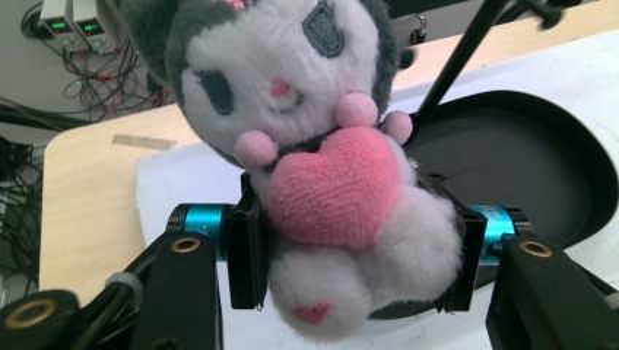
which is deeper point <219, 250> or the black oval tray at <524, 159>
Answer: The black oval tray at <524, 159>.
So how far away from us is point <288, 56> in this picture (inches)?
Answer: About 2.9in.
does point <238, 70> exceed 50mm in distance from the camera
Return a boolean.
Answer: True
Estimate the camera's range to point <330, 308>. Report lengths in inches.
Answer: About 2.9in.
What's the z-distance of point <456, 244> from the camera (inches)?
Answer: About 2.9in.
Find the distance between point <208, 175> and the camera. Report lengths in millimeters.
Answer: About 297mm.
